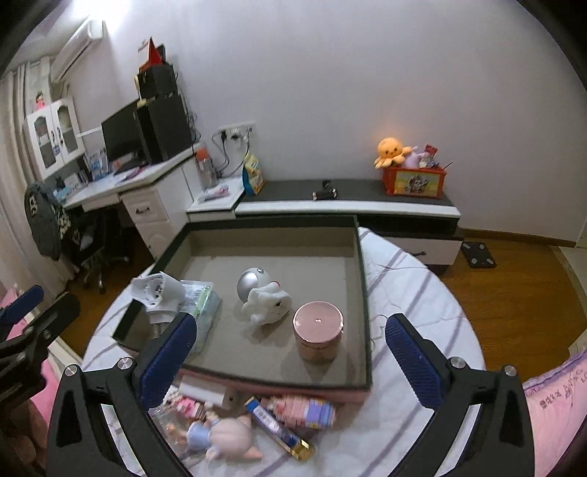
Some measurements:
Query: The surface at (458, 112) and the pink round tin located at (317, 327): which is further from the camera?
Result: The surface at (458, 112).
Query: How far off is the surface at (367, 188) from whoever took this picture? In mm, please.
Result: 1168 mm.
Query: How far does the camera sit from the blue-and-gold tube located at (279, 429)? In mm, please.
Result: 153 mm.
